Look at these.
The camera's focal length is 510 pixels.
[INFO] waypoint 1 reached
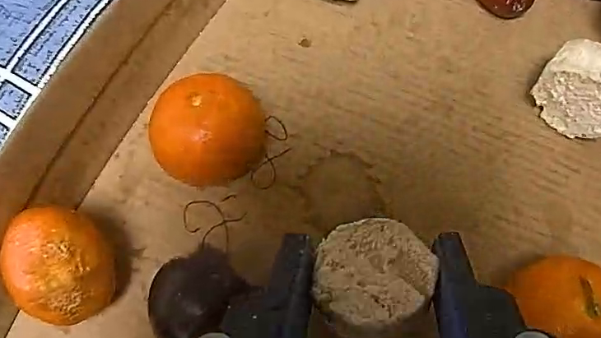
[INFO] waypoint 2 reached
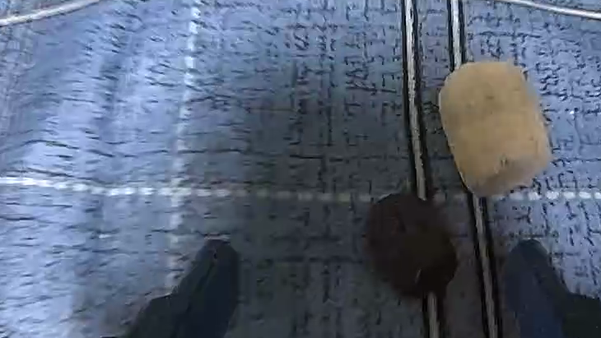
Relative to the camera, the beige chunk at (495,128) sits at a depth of 5.0 in.
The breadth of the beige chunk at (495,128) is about 1.1 in.
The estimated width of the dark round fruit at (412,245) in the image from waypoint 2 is 0.9 in.
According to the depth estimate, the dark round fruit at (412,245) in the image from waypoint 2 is 4.8 in from the camera.
